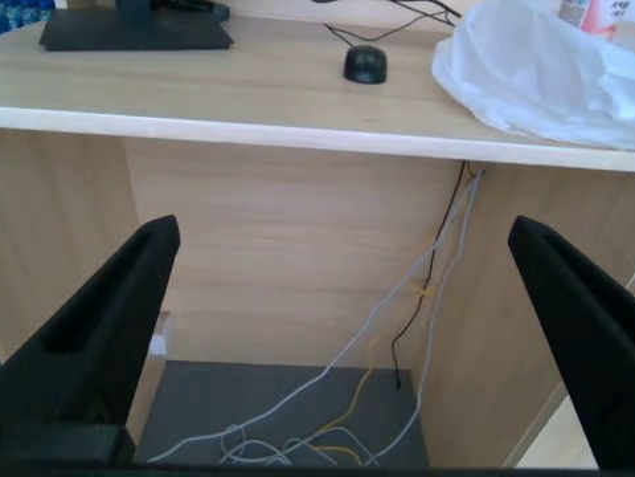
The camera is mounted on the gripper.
farther one between the black mouse seen at x=364, y=64 and the bag seen at x=581, y=73	The black mouse
depth to the surface at x=556, y=257	4.5 inches
depth at the surface at x=363, y=418	44.9 inches
the surface at x=103, y=301 vs the surface at x=425, y=402 nearer	The surface at x=103, y=301
distance from camera to the surface at x=408, y=321	45.1 inches
dist the bag seen at x=581, y=73 to the black mouse seen at x=364, y=64	9.1 inches
camera depth of the surface at x=394, y=280	41.8 inches
the surface at x=475, y=428 camera range	33.7 inches
